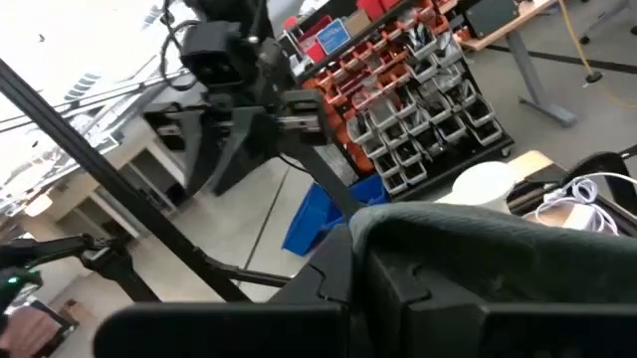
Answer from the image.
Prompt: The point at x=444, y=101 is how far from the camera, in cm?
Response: 221.1 cm.

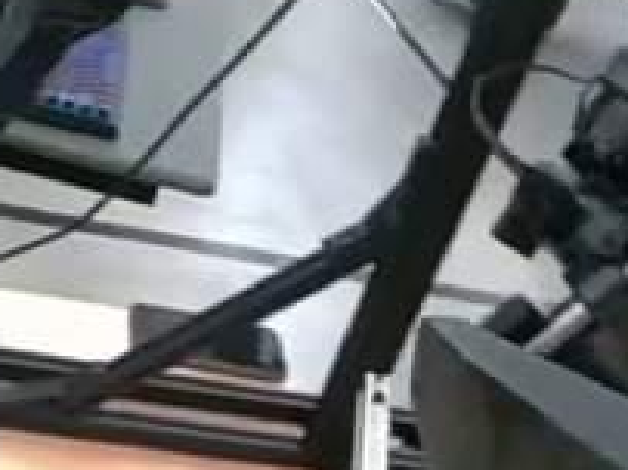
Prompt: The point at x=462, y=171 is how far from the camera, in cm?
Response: 73.0 cm.

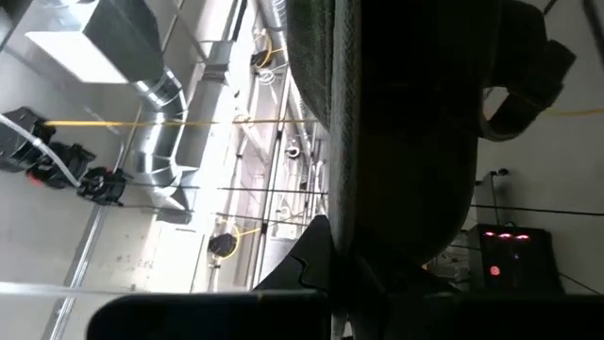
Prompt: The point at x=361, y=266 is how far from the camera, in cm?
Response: 7.2 cm.

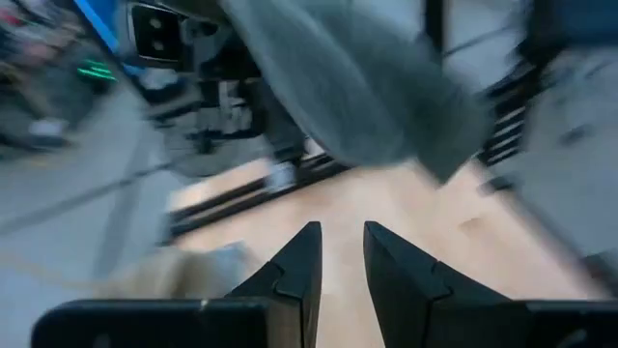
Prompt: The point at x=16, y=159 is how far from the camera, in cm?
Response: 351.2 cm.

